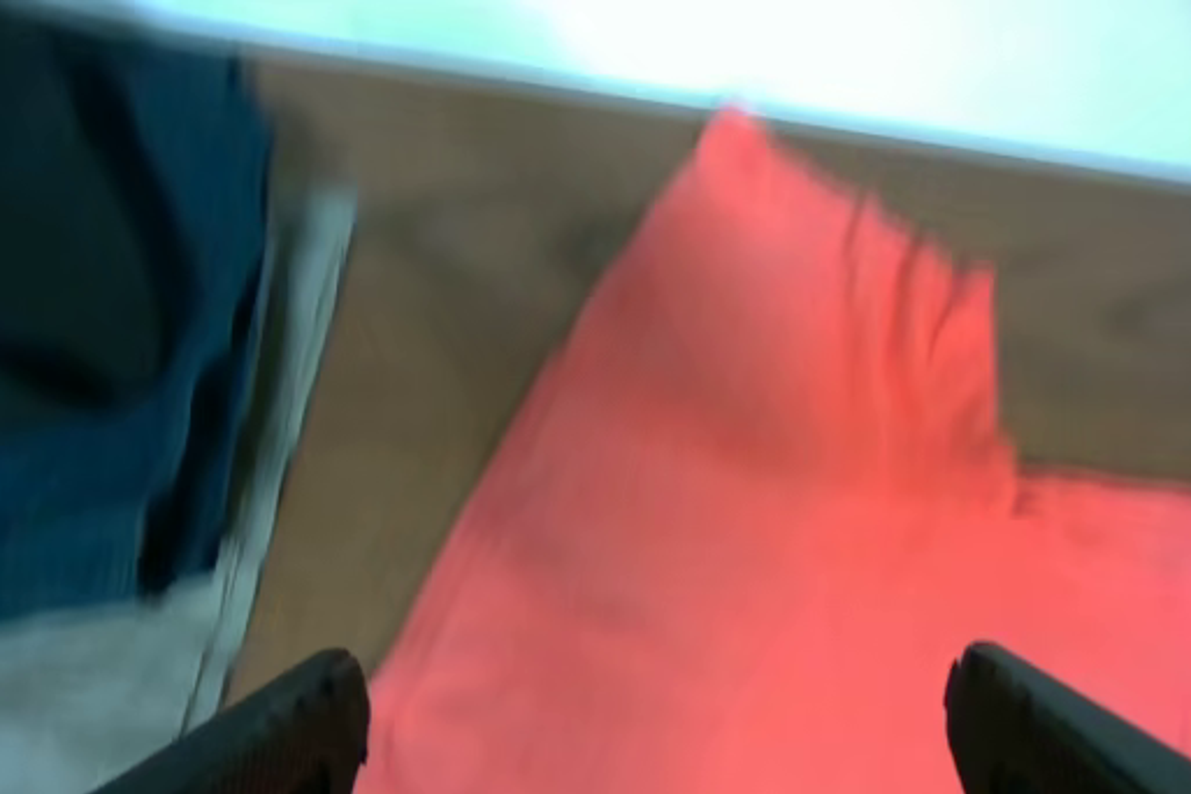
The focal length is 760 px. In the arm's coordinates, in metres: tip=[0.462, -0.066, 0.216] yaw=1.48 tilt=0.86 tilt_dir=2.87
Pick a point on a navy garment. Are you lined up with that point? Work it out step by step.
Navy garment: pixel (68, 514)
Where the gripper would land, going straight down: (541, 709)
Offset right in the picture ≈ -0.168 m
Offset up in the picture ≈ 0.060 m
Picture right, in the arm's axes = (cos(yaw), sin(yaw)) = (cos(1.48), sin(1.48)) = (0.091, 0.996)
Picture up, in the arm's axes = (-sin(yaw), cos(yaw)) = (-0.996, 0.091)
Move = offset right × picture right + offset up × picture up = -0.168 × (0.091, 0.996) + 0.060 × (-0.996, 0.091) = (-0.075, -0.162) m
Target = tip + move = (0.462, -0.066) + (-0.075, -0.162) = (0.387, -0.228) m
Length of the move = √((-0.075)² + (-0.162)²) = 0.179 m
Lined up (within 0.02 m)? 0.179 ≥ 0.02, so no
